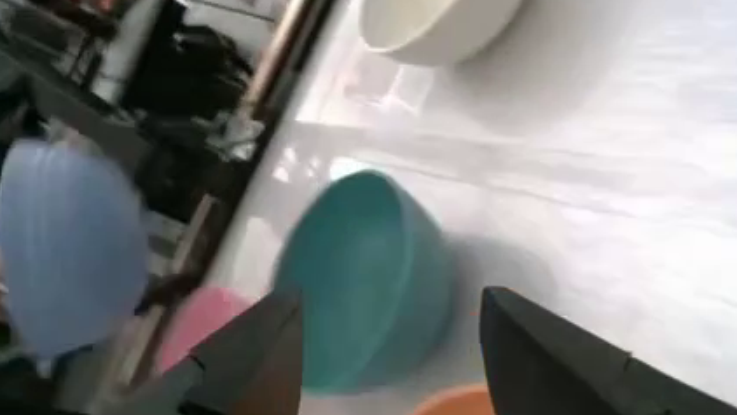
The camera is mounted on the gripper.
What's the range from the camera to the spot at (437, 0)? Around 515 mm.
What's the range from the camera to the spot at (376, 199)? Around 415 mm.
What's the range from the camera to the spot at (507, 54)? Around 422 mm.
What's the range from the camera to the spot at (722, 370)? Around 249 mm.
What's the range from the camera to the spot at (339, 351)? Around 402 mm.
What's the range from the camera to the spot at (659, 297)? Around 280 mm.
